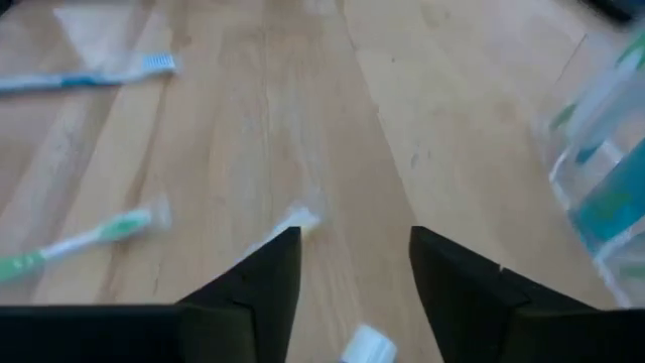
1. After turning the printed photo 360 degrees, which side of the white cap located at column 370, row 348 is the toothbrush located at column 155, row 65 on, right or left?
left
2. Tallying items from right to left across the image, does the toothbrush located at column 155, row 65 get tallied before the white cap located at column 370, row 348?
no
